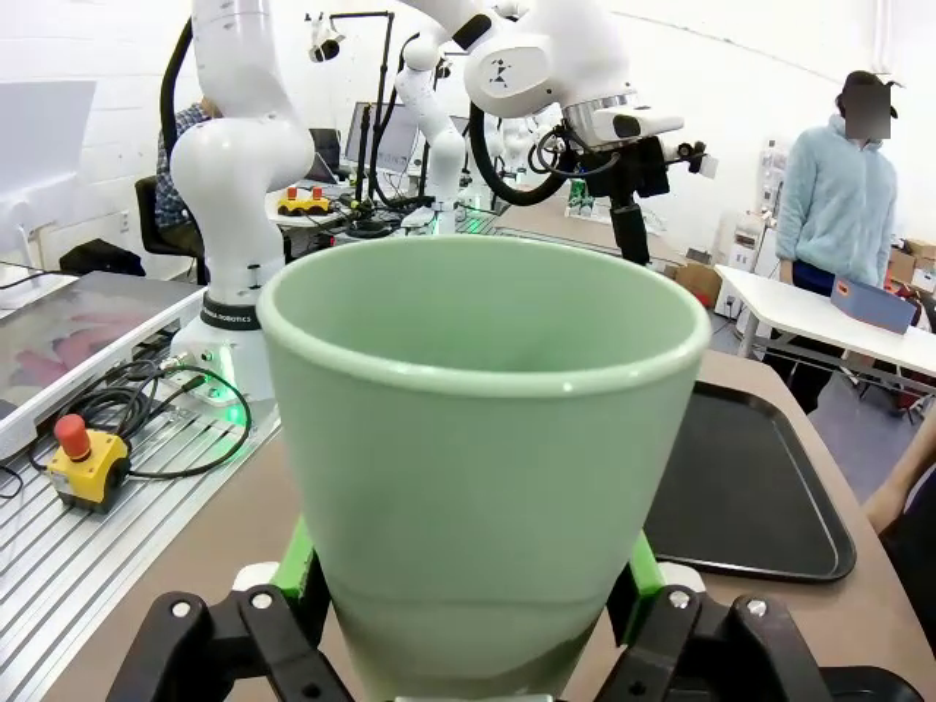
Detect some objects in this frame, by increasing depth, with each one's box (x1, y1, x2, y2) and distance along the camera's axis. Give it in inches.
1. black tray: [645, 383, 856, 584], 17.8 in
2. white table: [717, 266, 936, 376], 49.0 in
3. blue cardboard box: [831, 278, 916, 335], 50.7 in
4. white table: [265, 181, 352, 228], 73.2 in
5. black office chair: [135, 176, 208, 285], 80.8 in
6. black bag: [60, 238, 146, 276], 85.0 in
7. computer monitor: [345, 102, 418, 174], 91.7 in
8. cardboard box: [888, 250, 917, 284], 117.5 in
9. cardboard box: [676, 262, 722, 309], 154.1 in

